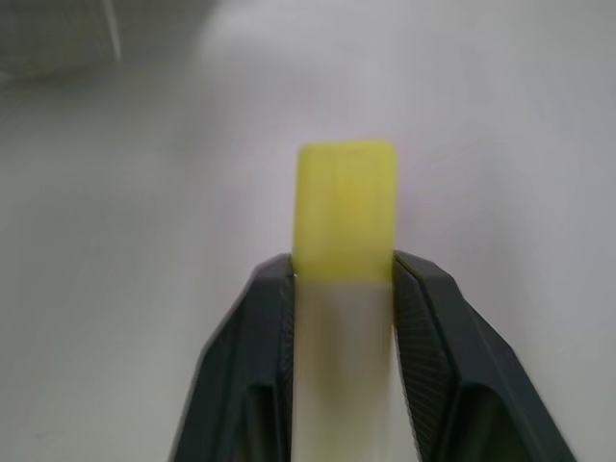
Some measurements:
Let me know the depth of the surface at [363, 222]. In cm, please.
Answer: about 9.0 cm
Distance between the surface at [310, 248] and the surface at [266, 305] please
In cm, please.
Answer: about 2.4 cm
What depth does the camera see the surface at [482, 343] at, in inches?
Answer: about 2.4 in
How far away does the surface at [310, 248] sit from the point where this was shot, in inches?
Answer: about 3.5 in
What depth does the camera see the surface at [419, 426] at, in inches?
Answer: about 2.8 in
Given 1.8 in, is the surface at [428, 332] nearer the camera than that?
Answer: no
